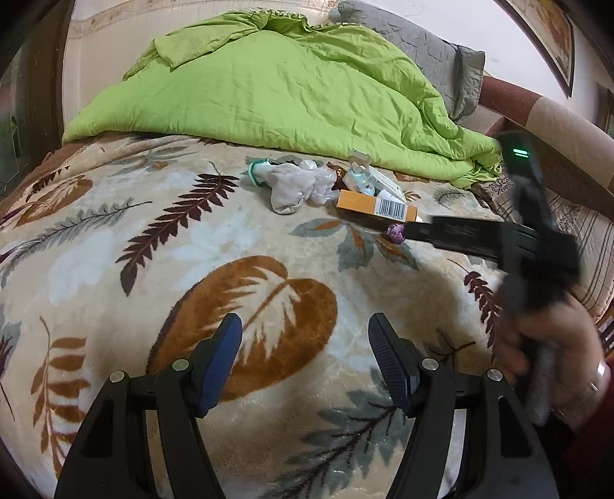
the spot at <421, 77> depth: 53 centimeters
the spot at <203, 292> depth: 17 centimeters
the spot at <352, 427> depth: 12 centimeters
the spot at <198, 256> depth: 20 centimeters
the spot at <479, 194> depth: 57 centimeters
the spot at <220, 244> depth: 22 centimeters
